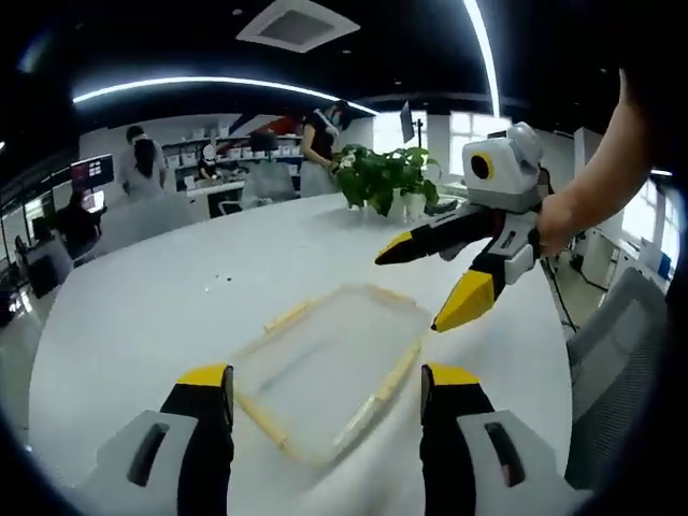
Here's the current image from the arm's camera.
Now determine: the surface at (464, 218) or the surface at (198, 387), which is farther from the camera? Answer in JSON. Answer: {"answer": "surface at (464, 218)"}
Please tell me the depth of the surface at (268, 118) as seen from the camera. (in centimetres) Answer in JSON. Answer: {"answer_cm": 498.9}
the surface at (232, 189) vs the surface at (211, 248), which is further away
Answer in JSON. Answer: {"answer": "surface at (232, 189)"}
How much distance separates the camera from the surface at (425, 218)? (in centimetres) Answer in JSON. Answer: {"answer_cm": 83.7}
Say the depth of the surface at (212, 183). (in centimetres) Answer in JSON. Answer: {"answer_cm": 338.8}
